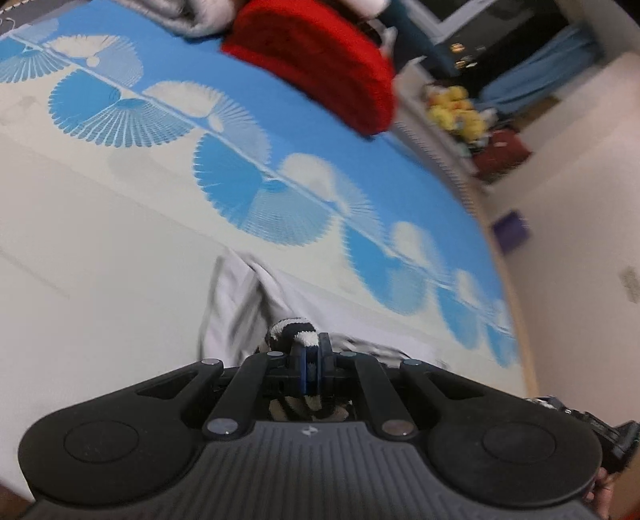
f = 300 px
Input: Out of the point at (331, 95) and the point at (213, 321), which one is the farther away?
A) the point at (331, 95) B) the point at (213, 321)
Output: A)
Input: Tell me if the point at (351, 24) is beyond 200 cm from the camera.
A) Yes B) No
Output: B)
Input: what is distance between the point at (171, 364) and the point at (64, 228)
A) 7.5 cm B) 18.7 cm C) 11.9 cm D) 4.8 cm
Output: B)
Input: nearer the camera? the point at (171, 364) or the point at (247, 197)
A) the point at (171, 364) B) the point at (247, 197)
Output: A)
